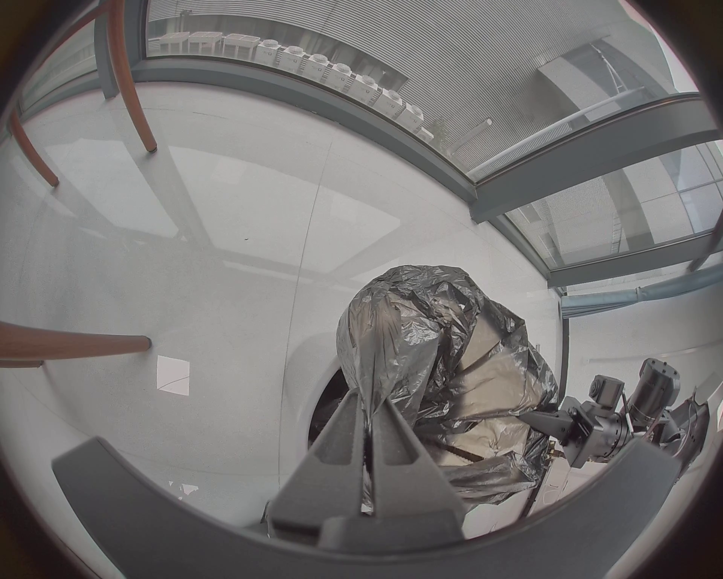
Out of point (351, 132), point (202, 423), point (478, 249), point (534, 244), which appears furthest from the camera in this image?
point (534, 244)

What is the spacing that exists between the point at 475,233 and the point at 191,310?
0.95 m

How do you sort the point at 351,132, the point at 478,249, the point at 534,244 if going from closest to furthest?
the point at 351,132, the point at 478,249, the point at 534,244

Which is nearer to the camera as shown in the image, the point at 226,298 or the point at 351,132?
the point at 226,298

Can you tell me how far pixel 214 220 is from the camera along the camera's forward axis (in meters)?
0.31

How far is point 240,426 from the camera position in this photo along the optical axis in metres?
0.28

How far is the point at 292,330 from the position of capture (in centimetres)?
36.1

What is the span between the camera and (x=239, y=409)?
0.952 ft

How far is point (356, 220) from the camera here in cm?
46.3

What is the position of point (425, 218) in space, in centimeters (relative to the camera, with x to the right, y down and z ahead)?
(20.5, -22.7, 59.1)

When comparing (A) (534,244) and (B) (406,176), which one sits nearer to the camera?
(B) (406,176)

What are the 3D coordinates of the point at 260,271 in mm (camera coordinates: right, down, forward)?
(-189, -34, 344)

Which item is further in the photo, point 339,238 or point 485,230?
point 485,230

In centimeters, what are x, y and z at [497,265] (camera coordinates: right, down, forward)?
(64.5, -11.1, 81.2)

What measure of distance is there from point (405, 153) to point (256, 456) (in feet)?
3.00

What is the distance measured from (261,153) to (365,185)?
273mm

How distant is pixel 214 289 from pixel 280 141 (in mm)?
378

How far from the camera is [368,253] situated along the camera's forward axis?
0.47 meters

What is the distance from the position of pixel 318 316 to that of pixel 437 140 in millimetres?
718

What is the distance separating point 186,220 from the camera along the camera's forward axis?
0.922ft

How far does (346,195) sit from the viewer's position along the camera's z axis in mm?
458

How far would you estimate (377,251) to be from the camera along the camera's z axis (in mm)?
480

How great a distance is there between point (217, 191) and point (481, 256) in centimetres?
89.7
